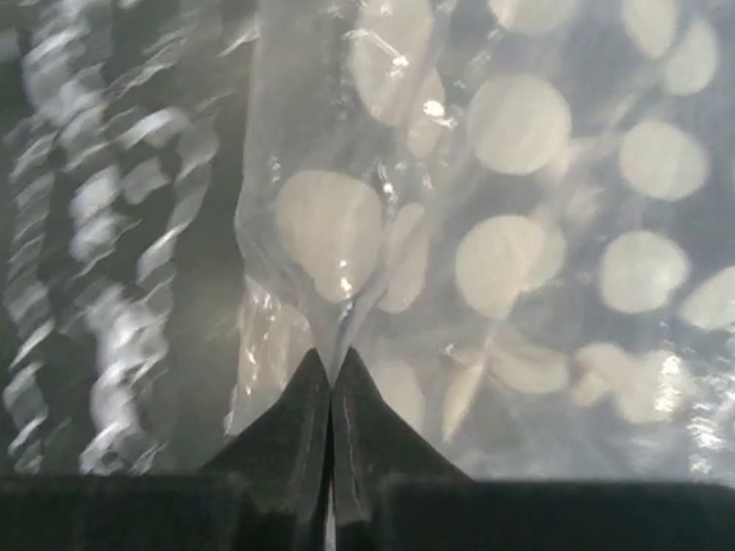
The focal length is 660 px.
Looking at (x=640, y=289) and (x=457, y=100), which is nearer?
(x=457, y=100)

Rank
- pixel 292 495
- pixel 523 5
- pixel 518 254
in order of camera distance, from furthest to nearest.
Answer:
pixel 518 254 → pixel 523 5 → pixel 292 495

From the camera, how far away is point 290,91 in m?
0.240

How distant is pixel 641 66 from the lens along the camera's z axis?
24.3 cm

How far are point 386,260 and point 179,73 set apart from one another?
103 millimetres

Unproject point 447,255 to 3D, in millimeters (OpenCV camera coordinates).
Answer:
(30, -8, 256)

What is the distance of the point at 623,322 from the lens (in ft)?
0.868

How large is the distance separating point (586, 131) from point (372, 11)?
90 mm

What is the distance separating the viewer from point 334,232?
0.827 ft

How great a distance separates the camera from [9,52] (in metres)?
0.233

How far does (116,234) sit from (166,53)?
0.071 metres

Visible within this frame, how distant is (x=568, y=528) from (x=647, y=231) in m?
0.246

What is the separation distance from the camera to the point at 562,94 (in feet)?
0.799

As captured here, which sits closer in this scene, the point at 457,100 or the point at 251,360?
the point at 457,100

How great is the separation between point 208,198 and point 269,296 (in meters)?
0.045

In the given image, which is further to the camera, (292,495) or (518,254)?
(518,254)

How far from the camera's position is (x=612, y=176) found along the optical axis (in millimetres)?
252

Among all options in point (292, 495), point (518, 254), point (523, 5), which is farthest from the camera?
point (518, 254)

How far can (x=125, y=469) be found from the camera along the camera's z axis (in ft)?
0.900

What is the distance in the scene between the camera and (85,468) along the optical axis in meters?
0.273

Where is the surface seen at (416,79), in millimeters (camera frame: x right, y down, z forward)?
(18, -71, 239)

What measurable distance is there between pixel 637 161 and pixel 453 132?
71 millimetres

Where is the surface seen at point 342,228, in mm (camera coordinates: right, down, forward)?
(-10, -18, 252)
